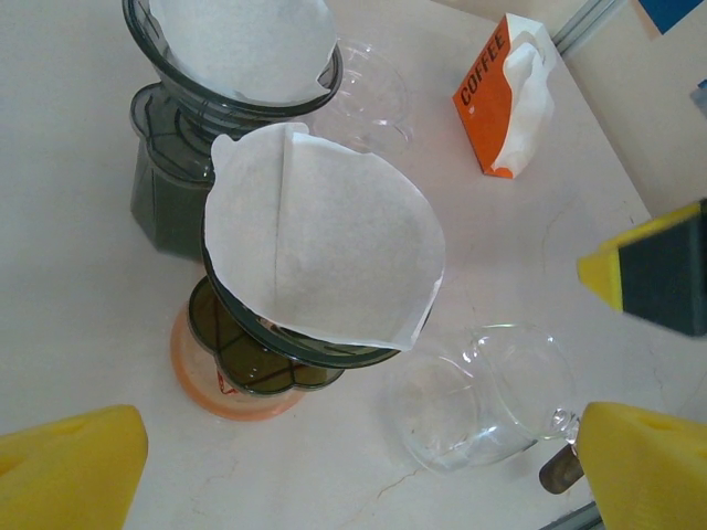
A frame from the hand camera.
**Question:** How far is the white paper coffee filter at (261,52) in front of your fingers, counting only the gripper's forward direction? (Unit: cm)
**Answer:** 15.7 cm

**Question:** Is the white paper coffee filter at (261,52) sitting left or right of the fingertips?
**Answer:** Left

